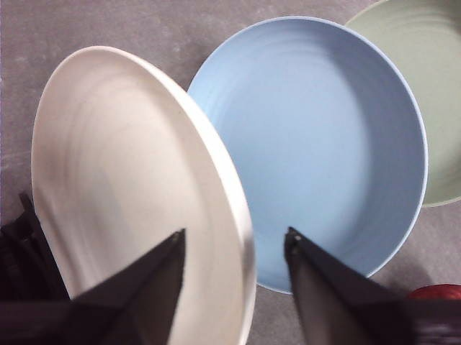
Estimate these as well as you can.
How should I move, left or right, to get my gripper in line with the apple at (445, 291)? Right.
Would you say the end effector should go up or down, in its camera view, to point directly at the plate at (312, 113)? Up.
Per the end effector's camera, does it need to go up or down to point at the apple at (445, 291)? Down.
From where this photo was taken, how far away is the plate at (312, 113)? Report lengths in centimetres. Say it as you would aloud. Twenty-four centimetres.
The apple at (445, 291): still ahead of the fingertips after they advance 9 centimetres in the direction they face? Yes.
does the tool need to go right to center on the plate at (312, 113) Yes.
